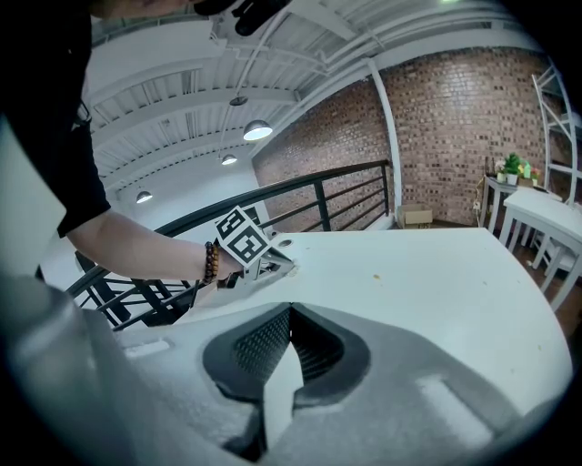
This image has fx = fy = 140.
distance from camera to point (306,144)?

305.8 centimeters

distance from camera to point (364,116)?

170.6 centimeters

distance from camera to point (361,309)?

20.2 centimeters

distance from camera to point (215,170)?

485.7 centimeters

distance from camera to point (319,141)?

271.1 centimeters

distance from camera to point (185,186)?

434.7 centimeters

